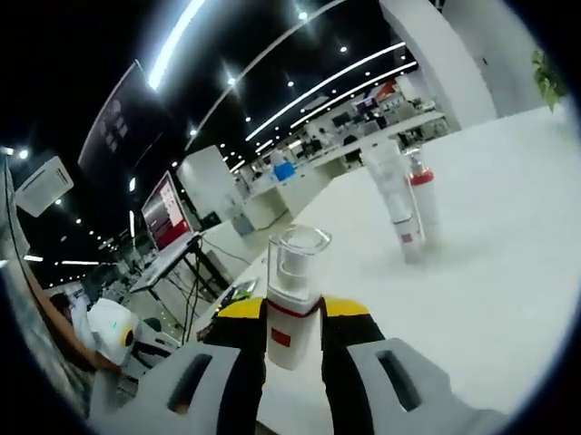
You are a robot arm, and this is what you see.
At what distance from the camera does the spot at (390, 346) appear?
Around 50mm
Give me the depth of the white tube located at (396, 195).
Around 251mm
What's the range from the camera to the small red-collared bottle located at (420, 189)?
Around 225mm
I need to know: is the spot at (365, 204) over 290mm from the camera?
Yep
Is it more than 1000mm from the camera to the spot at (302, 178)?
Yep
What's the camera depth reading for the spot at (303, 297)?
Around 93mm
